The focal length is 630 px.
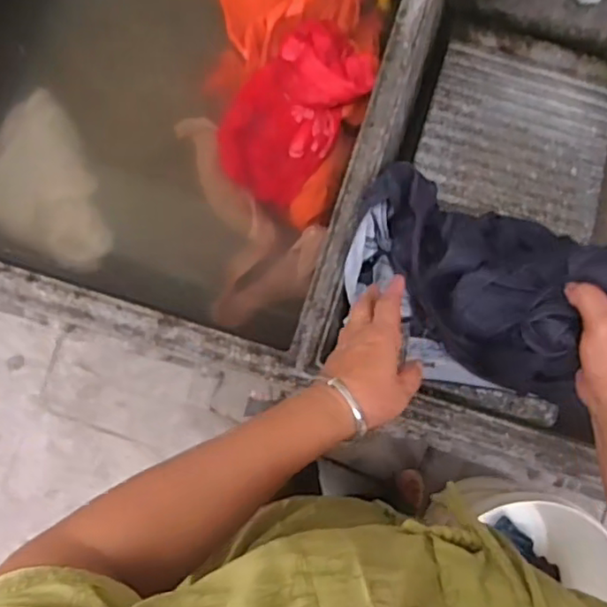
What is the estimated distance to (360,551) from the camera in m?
0.27

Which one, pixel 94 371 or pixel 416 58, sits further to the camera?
pixel 94 371

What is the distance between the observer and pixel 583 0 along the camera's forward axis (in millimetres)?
707

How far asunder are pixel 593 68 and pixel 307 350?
0.53m

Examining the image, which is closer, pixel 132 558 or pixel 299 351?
pixel 132 558

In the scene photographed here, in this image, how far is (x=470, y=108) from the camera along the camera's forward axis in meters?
0.76

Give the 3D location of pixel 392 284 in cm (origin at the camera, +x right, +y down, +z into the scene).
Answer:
(7.7, -1.4, 53.3)

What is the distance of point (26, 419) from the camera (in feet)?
4.51

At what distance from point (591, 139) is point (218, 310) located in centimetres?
48.8

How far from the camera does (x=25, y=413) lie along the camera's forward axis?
1380 millimetres

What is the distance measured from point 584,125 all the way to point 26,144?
66.5 centimetres

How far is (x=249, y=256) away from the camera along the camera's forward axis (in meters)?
0.73

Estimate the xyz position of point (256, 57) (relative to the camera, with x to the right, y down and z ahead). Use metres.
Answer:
(-0.052, -0.282, 0.750)

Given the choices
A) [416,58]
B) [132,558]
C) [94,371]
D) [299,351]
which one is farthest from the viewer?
[94,371]

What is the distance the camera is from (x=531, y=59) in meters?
0.79

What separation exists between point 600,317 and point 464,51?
1.480 ft

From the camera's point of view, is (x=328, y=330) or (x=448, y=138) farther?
(x=448, y=138)

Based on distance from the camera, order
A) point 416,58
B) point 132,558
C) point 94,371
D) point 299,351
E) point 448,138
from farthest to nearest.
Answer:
point 94,371 → point 448,138 → point 416,58 → point 299,351 → point 132,558

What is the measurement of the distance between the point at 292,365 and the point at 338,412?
6.41 inches

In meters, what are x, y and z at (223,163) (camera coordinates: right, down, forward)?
(-0.092, -0.163, 0.755)

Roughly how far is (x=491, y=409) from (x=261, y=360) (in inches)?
9.48

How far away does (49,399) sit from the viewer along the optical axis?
138.1cm

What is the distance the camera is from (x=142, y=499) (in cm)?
36.4
